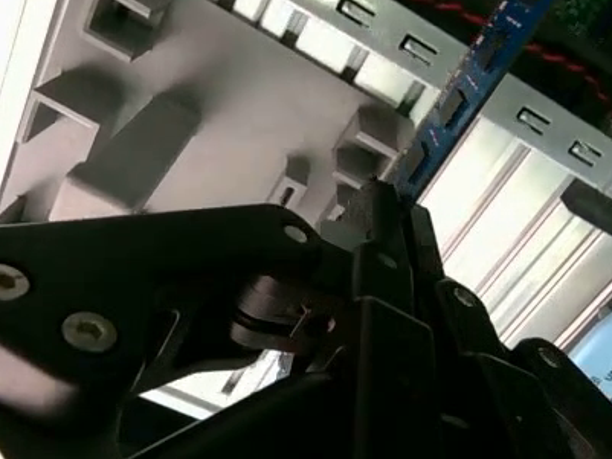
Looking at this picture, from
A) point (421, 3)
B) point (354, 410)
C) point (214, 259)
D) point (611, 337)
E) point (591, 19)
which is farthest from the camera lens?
point (611, 337)

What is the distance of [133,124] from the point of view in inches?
12.84

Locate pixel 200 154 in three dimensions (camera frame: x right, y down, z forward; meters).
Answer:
(-0.065, -0.046, 0.385)

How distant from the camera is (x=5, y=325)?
0.07m

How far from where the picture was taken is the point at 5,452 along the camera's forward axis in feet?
0.23

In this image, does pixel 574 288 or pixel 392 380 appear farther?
pixel 574 288

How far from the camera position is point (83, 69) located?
36.9 centimetres

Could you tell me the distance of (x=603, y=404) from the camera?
11.2 centimetres

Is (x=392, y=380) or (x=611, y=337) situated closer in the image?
(x=392, y=380)

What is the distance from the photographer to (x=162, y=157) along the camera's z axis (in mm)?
316

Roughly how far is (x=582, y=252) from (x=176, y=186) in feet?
0.90

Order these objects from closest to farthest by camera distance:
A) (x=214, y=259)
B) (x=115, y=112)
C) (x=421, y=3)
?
(x=214, y=259) → (x=421, y=3) → (x=115, y=112)

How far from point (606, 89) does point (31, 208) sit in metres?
0.35

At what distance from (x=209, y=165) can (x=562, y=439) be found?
0.33 meters

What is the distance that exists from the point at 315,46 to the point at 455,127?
215mm

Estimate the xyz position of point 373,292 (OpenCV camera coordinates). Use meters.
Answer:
(0.012, 0.011, 0.109)

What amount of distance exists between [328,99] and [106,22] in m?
0.13

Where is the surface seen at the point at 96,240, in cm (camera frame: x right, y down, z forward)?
(-3.1, 0.2, 9.3)

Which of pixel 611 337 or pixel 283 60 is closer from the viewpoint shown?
pixel 283 60

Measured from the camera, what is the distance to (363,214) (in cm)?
14.8

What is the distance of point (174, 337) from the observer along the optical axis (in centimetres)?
10.0

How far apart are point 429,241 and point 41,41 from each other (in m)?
0.30

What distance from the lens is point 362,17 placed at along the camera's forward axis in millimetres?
183
